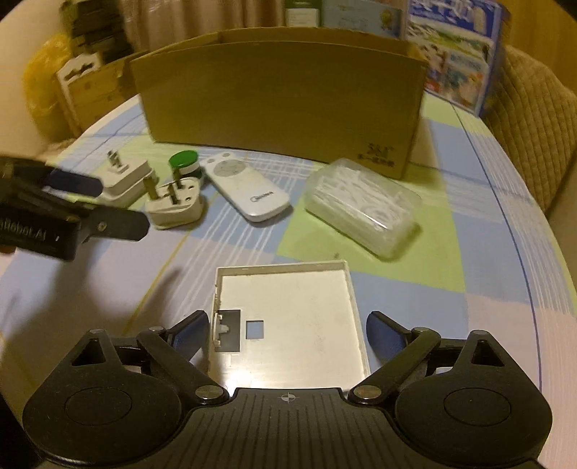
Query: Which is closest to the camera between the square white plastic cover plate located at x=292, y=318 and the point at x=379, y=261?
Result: square white plastic cover plate located at x=292, y=318
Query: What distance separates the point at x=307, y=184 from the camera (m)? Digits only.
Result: 0.218
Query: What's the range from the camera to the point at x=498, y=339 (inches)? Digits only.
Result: 5.5
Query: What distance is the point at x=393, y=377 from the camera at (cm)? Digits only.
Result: 6.3
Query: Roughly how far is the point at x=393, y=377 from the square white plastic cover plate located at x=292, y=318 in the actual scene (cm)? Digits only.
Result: 8.5
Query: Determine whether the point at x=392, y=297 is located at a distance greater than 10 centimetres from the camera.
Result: yes
